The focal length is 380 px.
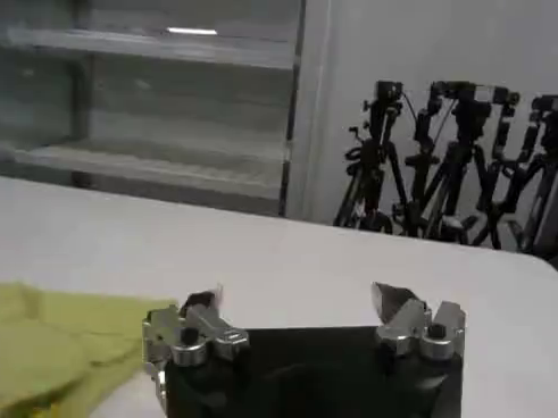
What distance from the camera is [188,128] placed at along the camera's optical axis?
1.493 metres

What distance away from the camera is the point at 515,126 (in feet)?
4.692

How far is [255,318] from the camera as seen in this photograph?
1.218 feet

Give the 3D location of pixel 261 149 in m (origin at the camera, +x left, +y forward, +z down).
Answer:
(0.064, 1.455, -0.228)

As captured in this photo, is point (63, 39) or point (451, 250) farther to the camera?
point (63, 39)

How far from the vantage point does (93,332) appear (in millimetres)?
330

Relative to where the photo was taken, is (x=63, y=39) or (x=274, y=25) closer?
(x=63, y=39)

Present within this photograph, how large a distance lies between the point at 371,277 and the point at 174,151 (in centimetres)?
112.2

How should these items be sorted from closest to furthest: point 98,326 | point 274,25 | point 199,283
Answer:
1. point 98,326
2. point 199,283
3. point 274,25

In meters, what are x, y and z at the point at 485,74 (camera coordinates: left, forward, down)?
(-0.804, 1.434, -0.523)

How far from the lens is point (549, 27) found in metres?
1.356

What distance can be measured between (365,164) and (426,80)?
62.6 centimetres

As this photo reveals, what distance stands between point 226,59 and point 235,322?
0.862 m

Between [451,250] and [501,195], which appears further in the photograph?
[501,195]

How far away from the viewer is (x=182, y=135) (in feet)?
4.938

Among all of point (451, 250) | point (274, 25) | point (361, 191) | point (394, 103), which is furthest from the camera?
point (274, 25)

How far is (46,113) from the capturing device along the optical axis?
138.4cm

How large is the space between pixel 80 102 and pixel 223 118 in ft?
1.945

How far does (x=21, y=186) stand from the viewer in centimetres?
69.9

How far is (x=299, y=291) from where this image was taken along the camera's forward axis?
16.96 inches

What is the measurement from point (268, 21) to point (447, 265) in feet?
3.752

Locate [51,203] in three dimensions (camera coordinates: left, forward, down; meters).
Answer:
(0.375, 0.630, -0.008)

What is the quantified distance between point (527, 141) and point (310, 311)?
121.7 centimetres
